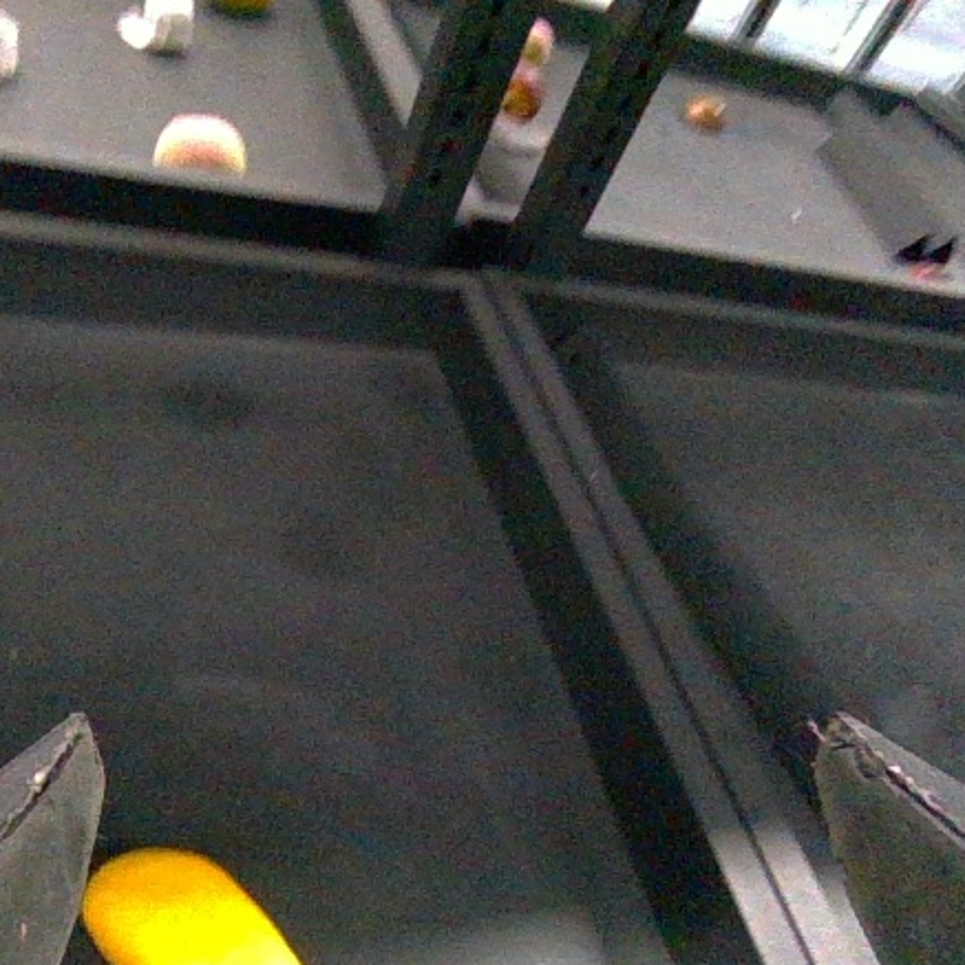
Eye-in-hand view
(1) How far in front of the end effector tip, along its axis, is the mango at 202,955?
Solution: ~14.4 centimeters
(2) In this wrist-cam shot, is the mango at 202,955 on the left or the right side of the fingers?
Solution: left
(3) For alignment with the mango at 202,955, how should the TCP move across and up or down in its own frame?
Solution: left 7.6 centimeters, down 24.9 centimeters
